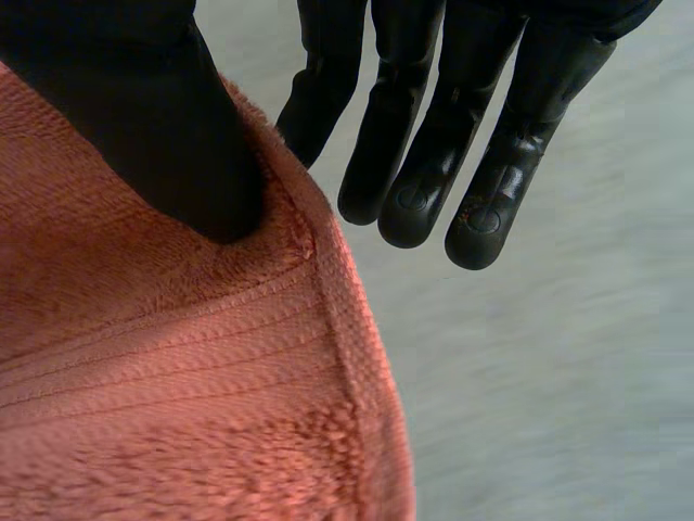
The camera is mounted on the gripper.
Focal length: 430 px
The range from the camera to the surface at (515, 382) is 58.9cm.
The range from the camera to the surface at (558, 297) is 57.4cm.
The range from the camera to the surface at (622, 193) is 55.6cm.
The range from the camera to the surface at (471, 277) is 58.5cm.
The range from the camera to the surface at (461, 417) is 60.2cm.
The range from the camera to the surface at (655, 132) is 54.7cm.
